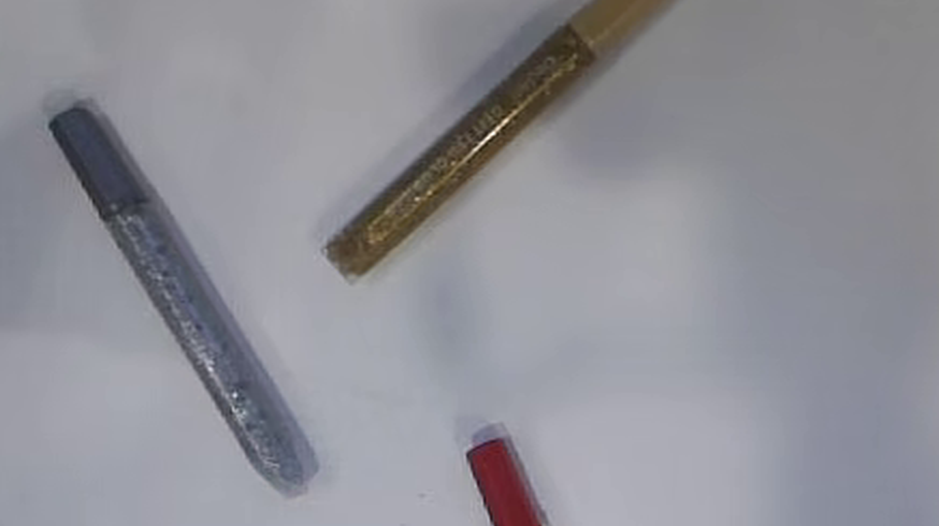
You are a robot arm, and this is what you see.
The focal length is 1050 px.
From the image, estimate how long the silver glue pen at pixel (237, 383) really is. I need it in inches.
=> 5.1
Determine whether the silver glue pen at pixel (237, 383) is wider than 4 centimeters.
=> No
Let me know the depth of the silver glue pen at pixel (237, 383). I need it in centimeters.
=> 31.8
